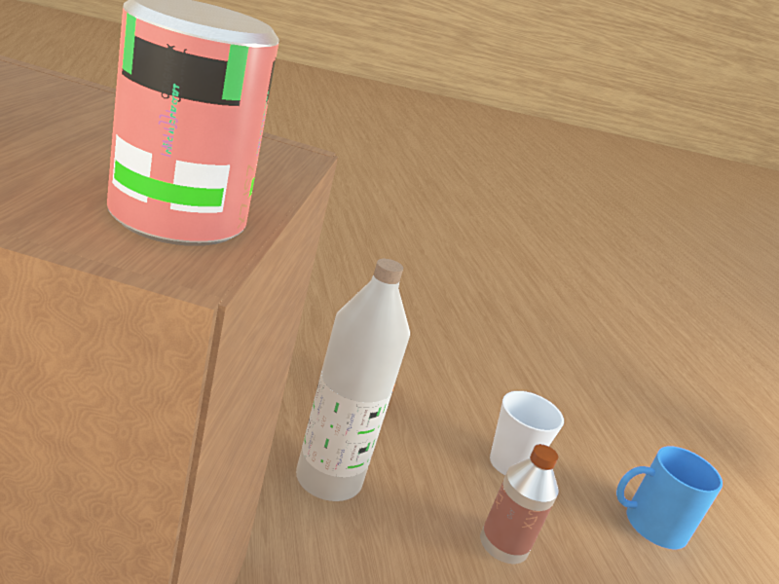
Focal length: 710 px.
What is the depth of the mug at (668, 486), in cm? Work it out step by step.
True size ≈ 13.5 cm
Endpoints: (640, 534), (690, 452)
Apparent size = √((690 − 640)² + (534 − 452)²) = 96 px
Distance = focal length × true size / apparent size = 710 × 13.5 / 96 = 99.8 cm
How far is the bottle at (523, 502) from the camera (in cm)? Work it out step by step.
True size ≈ 6.2 cm
Endpoints: (498, 491), (548, 514)
Apparent size = √((548 − 498)² + (514 − 491)²) = 55 px
Distance = focal length × true size / apparent size = 710 × 6.2 / 55 = 80.0 cm
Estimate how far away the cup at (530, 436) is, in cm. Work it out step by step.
True size ≈ 7.5 cm
Endpoints: (497, 429), (551, 441)
Apparent size = √((551 − 497)² + (441 − 429)²) = 55 px
Distance = focal length × true size / apparent size = 710 × 7.5 / 55 = 96.8 cm
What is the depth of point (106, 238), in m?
0.352
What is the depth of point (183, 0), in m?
0.362
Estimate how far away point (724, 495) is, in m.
1.104
